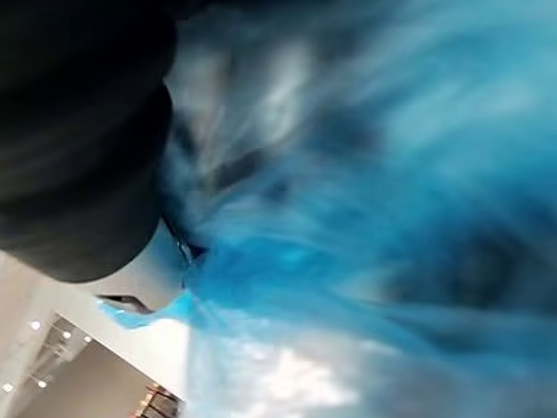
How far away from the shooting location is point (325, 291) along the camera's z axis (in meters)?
0.12

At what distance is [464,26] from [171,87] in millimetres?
78

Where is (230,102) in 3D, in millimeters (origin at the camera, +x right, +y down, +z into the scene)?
(-14, -30, 110)

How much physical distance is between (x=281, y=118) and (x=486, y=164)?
0.181 ft

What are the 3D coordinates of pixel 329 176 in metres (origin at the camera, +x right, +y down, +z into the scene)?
(0.014, -0.009, 0.118)

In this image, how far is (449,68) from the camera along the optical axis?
0.372ft

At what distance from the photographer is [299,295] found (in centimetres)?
11.9

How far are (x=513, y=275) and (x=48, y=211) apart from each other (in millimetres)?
113

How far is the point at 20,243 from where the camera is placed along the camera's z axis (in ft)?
0.23

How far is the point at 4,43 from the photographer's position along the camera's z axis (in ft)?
0.14

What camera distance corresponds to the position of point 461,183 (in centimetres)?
11.4

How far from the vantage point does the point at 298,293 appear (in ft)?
0.39

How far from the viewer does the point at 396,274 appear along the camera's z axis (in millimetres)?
118

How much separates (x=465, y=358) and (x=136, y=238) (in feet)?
0.29

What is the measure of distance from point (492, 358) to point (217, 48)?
102 millimetres

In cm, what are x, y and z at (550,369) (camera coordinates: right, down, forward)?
(6.4, 3.8, 10.8)

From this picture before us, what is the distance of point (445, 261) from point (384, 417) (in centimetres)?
4.2

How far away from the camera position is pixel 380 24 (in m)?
0.10
